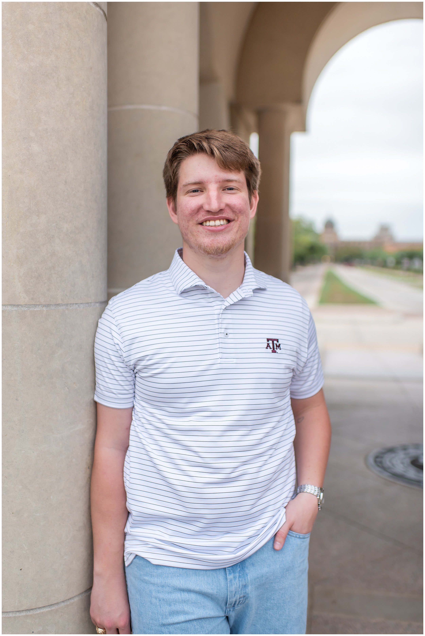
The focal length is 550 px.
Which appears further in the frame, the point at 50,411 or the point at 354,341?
the point at 354,341

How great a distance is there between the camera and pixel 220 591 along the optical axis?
6.04 ft

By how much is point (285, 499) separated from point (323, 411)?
44 centimetres

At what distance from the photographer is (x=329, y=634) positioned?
130 inches

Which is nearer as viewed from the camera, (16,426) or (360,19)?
(16,426)

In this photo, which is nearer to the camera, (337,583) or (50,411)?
(50,411)

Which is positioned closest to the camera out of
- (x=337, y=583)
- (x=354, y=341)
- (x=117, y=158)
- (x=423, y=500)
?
(x=117, y=158)

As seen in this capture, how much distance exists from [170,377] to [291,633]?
42.0 inches

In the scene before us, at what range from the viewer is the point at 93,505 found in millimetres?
2006

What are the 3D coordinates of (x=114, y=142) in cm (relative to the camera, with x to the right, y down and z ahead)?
(-50, -90, 280)

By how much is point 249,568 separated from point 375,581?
2.36 metres

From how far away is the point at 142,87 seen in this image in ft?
9.23

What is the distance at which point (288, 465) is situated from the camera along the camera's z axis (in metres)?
2.08

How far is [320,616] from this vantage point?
11.2 feet

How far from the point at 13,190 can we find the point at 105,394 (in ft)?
2.53

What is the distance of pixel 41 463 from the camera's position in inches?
75.5

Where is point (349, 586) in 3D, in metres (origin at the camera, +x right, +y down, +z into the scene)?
(0.94, 1.83, 3.74)

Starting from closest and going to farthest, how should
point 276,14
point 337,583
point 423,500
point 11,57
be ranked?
point 11,57, point 337,583, point 423,500, point 276,14

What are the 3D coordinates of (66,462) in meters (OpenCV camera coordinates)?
(-0.53, 0.52, 1.98)

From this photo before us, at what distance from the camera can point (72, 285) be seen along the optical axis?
6.51ft

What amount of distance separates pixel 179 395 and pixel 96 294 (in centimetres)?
56

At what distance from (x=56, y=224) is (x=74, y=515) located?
1.05 meters

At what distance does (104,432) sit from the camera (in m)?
2.00
